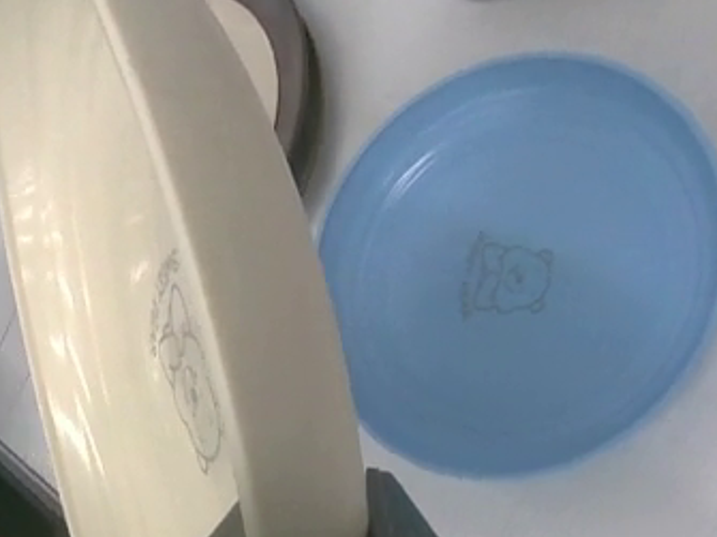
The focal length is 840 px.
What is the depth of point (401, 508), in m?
0.12
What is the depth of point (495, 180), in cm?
40.7
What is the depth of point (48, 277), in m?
0.24
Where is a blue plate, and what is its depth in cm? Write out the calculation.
Pixel: (527, 236)
Edge pixels: (487, 64), (580, 457)
Span in pixels = sqrt((580 - 487)^2 + (457 - 64)^2) = 404 px
Physical span ≈ 19.2 cm
Depth = focal length * physical span / span in pixels = 840 * 19.2 / 404 = 39.9 cm
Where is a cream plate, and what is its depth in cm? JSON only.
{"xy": [108, 208], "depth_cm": 20.9}
